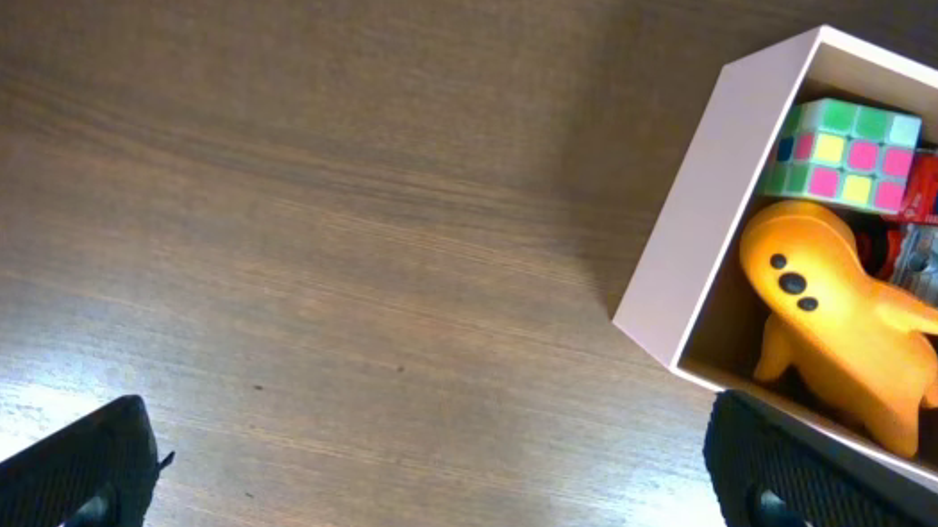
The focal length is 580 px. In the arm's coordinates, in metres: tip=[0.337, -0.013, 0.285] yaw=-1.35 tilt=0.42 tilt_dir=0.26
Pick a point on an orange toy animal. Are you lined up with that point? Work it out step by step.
Orange toy animal: pixel (847, 324)
Spot straight below the gripper: (445, 254)
Error right in the picture ≈ 0.228 m
Error up in the picture ≈ -0.030 m
Picture right, in the arm's axes = (cos(yaw), sin(yaw)) = (cos(-1.35), sin(-1.35)) = (0.219, -0.976)
Picture up, in the arm's axes = (-sin(yaw), cos(yaw)) = (0.976, 0.219)
Move = error right · picture right + error up · picture up = 0.228 · (0.219, -0.976) + (-0.030) · (0.976, 0.219) = (0.021, -0.229) m
Target = tip + move = (0.337, -0.013) + (0.021, -0.229) = (0.358, -0.242) m
Distance to move = √(0.021² + (-0.229)²) = 0.230 m
Lined up (within 0.02 m)? 0.230 ≥ 0.02, so no
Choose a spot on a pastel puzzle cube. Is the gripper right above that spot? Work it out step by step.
Pastel puzzle cube: pixel (847, 143)
Spot straight below the gripper: (445, 254)
Error right in the picture ≈ 0.229 m
Error up in the picture ≈ 0.073 m
Picture right, in the arm's axes = (cos(yaw), sin(yaw)) = (cos(-1.35), sin(-1.35)) = (0.219, -0.976)
Picture up, in the arm's axes = (-sin(yaw), cos(yaw)) = (0.976, 0.219)
Move = error right · picture right + error up · picture up = 0.229 · (0.219, -0.976) + 0.073 · (0.976, 0.219) = (0.121, -0.208) m
Target = tip + move = (0.337, -0.013) + (0.121, -0.208) = (0.458, -0.221) m
Distance to move = √(0.121² + (-0.208)²) = 0.241 m
Lined up (within 0.02 m)? 0.241 ≥ 0.02, so no
